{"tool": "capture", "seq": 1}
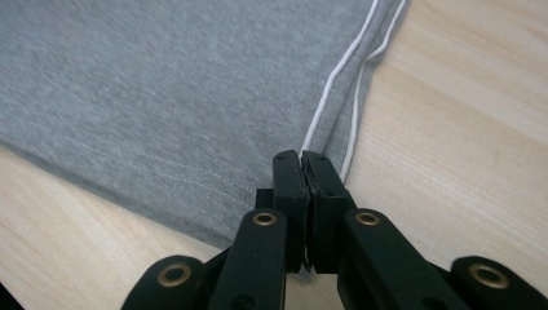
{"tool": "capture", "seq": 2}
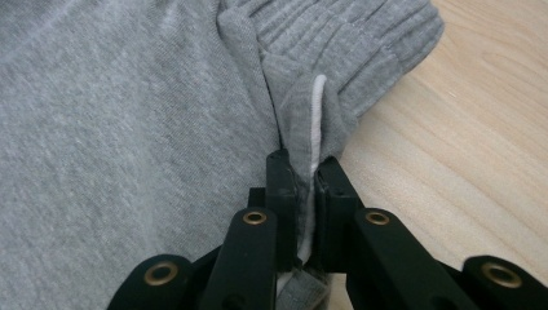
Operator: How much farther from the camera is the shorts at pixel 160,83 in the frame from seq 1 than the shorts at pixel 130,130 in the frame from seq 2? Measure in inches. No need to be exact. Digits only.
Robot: 2
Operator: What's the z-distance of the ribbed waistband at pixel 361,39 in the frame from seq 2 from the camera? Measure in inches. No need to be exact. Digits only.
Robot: 4
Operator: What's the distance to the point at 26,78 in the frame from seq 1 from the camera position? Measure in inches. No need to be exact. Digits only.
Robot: 6
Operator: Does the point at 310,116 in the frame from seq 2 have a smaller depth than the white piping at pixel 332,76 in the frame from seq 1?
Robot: Yes.
